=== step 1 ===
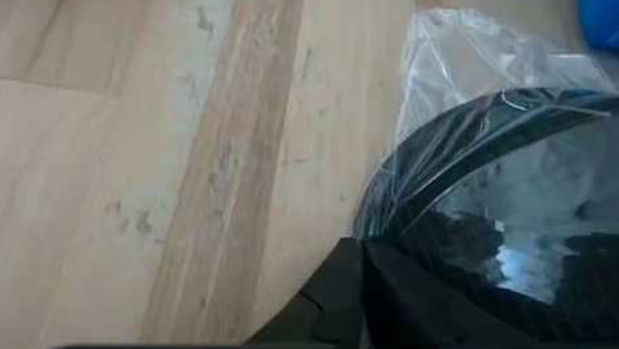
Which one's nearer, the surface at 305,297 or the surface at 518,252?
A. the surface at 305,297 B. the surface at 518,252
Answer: A.
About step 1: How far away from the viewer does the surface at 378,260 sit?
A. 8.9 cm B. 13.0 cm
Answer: A.
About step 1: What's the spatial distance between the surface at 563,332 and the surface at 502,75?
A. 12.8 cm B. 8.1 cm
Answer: B.
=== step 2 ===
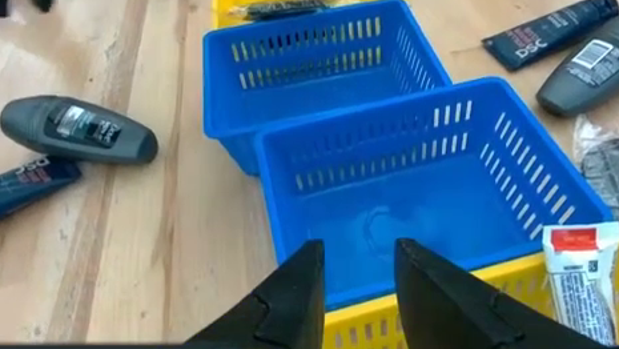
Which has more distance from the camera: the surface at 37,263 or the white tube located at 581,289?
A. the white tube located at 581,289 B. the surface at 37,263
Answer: B.
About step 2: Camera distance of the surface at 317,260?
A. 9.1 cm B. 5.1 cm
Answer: A.
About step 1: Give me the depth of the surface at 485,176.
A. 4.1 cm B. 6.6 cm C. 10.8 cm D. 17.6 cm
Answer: C.
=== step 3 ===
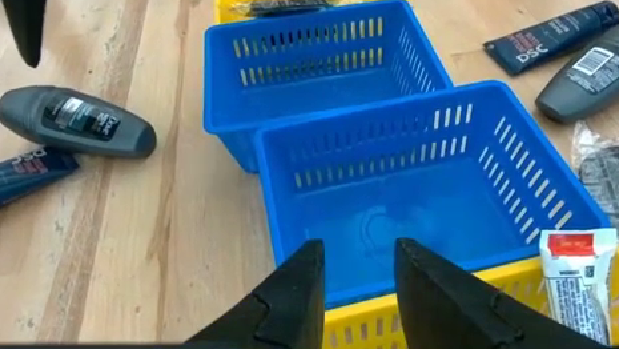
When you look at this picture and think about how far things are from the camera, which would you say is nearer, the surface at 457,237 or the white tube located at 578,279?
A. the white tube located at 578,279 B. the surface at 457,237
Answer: A.
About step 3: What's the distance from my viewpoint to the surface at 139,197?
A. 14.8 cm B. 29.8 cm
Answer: B.
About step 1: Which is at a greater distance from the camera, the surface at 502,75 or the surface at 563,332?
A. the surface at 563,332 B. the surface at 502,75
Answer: B.
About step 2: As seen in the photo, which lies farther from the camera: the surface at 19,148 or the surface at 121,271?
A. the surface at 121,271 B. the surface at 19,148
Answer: B.
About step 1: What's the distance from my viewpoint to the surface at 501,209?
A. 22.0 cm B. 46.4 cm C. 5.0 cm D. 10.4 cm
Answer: D.
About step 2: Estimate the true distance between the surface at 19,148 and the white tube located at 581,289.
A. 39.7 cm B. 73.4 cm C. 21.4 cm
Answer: A.
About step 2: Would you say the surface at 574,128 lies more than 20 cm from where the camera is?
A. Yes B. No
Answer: A.
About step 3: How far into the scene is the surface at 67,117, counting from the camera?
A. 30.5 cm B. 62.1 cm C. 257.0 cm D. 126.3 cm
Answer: A.
